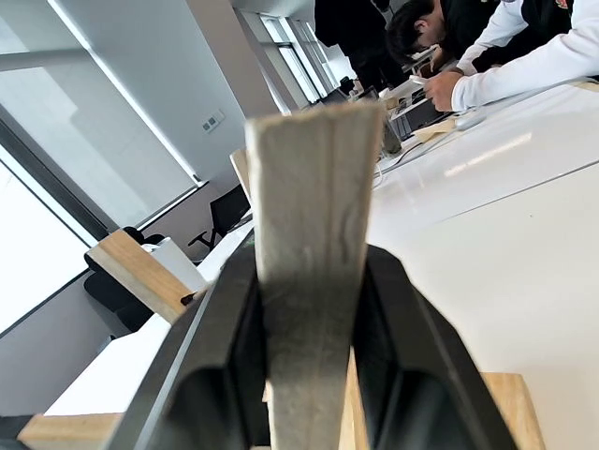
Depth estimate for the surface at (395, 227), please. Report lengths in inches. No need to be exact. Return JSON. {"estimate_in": 18}
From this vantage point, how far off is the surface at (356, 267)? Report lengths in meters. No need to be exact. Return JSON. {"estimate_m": 0.06}
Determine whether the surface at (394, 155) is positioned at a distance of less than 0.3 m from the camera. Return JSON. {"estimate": false}
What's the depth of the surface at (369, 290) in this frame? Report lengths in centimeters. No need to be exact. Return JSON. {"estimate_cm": 7}
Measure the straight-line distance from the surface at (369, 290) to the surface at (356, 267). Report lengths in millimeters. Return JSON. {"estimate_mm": 6}
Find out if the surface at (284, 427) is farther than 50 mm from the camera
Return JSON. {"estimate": true}
